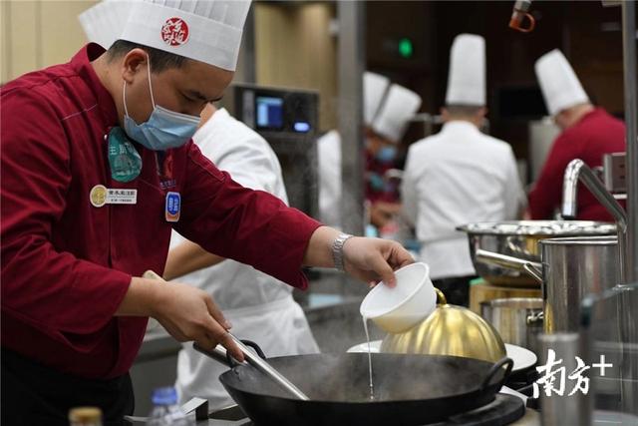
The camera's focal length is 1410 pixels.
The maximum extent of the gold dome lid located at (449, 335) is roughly 0.23 m.
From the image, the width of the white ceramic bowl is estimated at 0.13 m.
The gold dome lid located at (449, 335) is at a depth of 2.86 m.
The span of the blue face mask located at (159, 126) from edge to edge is 0.17 m.
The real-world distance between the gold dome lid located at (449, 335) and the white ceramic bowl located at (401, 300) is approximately 0.21 m.
